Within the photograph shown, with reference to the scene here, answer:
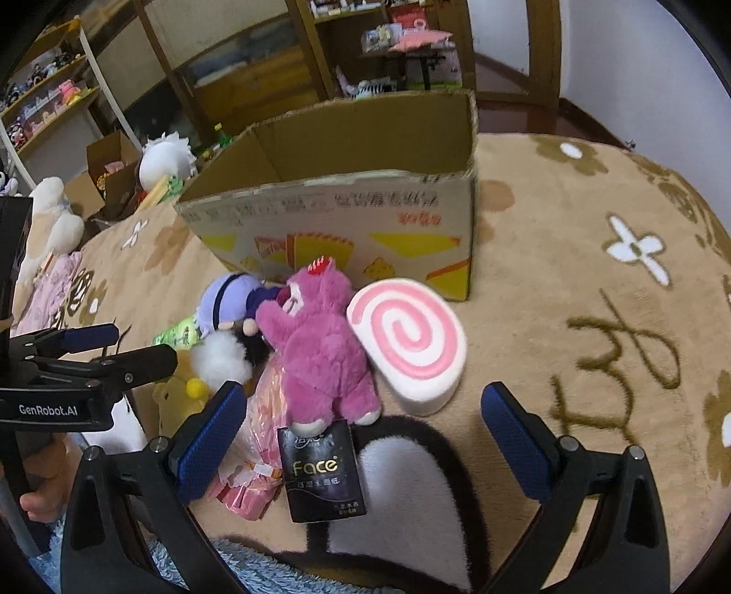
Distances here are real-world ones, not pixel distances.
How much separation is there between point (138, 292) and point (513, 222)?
506 millimetres

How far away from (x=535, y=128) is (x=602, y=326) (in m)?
1.67

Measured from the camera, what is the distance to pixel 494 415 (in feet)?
0.31

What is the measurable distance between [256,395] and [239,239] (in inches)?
4.97

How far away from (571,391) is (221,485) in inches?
10.01

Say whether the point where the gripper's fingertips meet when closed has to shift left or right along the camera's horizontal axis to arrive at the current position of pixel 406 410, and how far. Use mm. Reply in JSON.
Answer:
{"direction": "right", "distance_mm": 25}

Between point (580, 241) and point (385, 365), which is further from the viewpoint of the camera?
point (580, 241)

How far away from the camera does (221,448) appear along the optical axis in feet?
0.26

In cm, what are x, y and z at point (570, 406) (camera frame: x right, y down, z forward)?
(13.9, 7.0, 14.3)

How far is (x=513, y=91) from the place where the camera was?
134.0 cm

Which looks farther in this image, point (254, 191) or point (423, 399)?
point (254, 191)

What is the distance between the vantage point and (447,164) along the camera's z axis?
24.6cm

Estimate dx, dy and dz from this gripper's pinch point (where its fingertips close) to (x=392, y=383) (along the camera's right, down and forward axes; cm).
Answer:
(1.3, 0.5, 1.2)

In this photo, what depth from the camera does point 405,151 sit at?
0.817 feet

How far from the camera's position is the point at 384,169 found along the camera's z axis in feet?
0.91

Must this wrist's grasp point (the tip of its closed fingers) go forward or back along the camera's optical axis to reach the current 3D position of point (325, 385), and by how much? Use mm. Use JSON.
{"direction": "forward", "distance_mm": 20}

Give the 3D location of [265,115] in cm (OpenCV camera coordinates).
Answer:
(-50.4, -96.1, 114.3)

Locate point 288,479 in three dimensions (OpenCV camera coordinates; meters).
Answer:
(-0.046, 0.107, 0.143)

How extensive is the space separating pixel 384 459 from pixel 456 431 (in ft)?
0.16

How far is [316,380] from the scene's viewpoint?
0.15m

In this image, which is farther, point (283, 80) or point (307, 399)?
point (283, 80)

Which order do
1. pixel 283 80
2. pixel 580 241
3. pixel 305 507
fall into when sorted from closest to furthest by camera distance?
pixel 305 507, pixel 580 241, pixel 283 80

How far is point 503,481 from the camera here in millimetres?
136

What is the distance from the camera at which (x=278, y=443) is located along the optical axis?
0.16m

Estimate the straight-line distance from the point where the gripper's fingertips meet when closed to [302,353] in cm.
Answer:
4.3

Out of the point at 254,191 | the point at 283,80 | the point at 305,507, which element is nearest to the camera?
the point at 305,507

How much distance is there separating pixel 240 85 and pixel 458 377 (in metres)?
1.55
